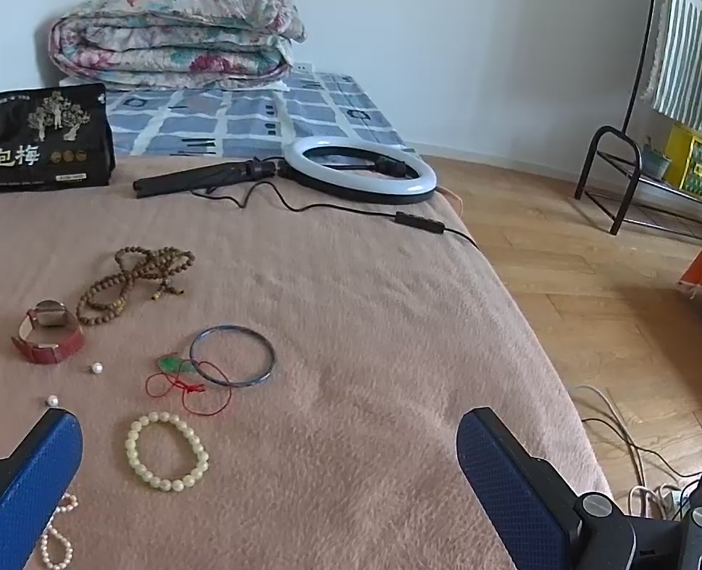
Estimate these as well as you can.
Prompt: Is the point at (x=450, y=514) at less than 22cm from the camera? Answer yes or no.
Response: no

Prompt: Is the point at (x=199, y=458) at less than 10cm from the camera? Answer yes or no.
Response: no

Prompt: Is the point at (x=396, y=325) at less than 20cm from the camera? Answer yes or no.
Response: no

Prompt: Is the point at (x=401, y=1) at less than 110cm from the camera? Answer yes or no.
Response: no

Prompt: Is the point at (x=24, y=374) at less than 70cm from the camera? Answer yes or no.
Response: yes

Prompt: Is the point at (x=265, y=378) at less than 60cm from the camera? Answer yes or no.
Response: yes

